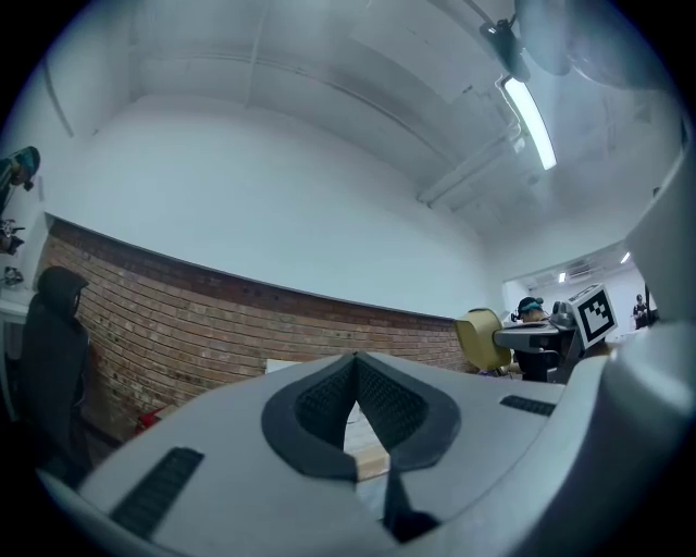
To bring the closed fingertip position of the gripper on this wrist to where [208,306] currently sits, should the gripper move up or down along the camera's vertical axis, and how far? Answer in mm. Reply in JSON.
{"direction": "down", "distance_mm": 128}

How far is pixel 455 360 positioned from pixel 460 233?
1.912 m

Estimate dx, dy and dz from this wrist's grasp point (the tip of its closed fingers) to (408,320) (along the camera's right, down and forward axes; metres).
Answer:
(0.542, 0.367, 1.351)

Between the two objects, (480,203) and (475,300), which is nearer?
(475,300)

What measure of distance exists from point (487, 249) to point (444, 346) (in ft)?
7.783

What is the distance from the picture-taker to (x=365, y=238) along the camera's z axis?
1.294 m

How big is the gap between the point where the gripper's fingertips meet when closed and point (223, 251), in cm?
99.5

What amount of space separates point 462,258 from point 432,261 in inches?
33.96

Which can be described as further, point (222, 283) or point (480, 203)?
point (480, 203)

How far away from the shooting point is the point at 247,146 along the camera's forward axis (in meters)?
0.988

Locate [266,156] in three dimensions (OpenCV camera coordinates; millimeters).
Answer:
(-657, -953, 1054)

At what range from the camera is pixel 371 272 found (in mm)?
1231

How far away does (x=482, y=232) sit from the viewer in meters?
2.812

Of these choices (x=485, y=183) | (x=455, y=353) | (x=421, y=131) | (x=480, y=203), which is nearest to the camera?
(x=421, y=131)

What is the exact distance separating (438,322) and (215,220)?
2.175m

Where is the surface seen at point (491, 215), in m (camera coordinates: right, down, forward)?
(2.633, -1.114, 2.401)

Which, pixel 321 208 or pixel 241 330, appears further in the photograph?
pixel 321 208

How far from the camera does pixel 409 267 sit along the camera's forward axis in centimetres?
146.0

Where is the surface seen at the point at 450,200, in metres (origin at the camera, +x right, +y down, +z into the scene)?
(1.633, -1.213, 2.274)

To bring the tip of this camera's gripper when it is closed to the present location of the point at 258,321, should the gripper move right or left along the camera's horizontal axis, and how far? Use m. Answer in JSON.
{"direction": "left", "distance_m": 0.562}

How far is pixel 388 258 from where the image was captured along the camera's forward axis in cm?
136.3

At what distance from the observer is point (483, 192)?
2012 mm

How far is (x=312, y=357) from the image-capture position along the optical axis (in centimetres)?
98.9

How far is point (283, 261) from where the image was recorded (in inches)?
36.81

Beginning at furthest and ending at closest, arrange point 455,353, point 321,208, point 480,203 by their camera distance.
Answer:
point 480,203
point 455,353
point 321,208

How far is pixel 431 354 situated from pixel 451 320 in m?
0.594

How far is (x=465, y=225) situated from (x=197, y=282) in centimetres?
367.1
